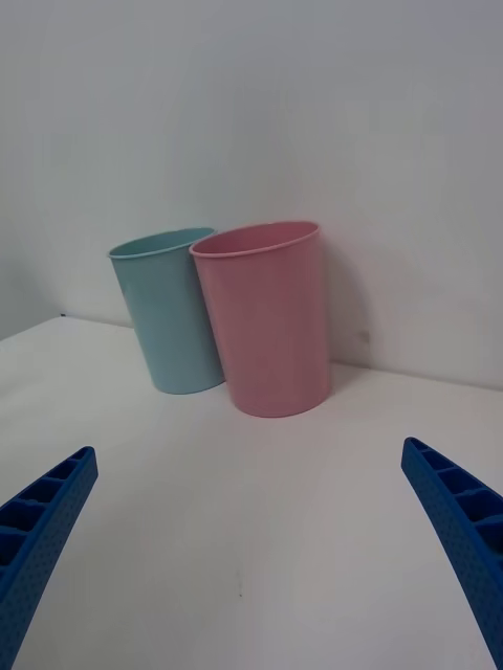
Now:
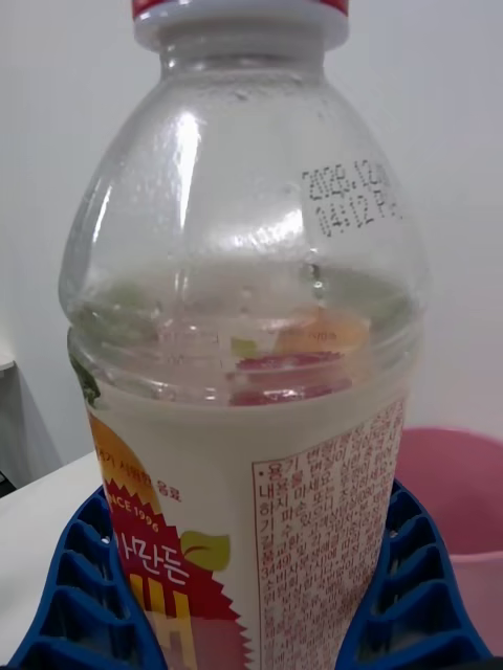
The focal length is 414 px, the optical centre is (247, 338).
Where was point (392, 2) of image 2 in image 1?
out of view
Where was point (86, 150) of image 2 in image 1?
out of view
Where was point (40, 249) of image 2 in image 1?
out of view
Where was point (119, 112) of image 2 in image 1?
out of view
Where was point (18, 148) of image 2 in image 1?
out of view
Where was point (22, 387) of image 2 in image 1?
out of view
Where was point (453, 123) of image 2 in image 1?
out of view
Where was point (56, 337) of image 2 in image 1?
out of view
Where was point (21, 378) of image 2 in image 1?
out of view
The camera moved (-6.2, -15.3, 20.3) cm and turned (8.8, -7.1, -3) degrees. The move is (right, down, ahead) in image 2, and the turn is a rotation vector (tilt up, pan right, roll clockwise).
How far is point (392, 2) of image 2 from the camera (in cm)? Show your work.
In image 1: out of view, so can't triangulate
Depth ≈ 32.2 cm
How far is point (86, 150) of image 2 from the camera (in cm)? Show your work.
In image 1: out of view, so can't triangulate
Depth ≈ 69.9 cm
